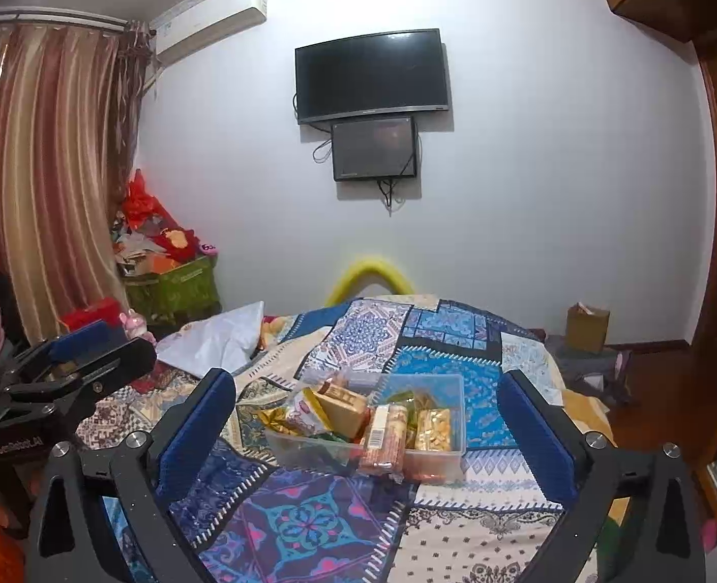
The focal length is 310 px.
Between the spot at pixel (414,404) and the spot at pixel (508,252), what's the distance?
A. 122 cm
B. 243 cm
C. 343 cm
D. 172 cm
A. 122 cm
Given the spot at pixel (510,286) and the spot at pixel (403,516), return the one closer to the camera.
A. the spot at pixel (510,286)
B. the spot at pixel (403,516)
B. the spot at pixel (403,516)
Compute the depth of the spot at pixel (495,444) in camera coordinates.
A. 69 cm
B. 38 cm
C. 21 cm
B. 38 cm
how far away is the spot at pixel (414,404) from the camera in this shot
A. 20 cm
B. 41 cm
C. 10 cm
B. 41 cm
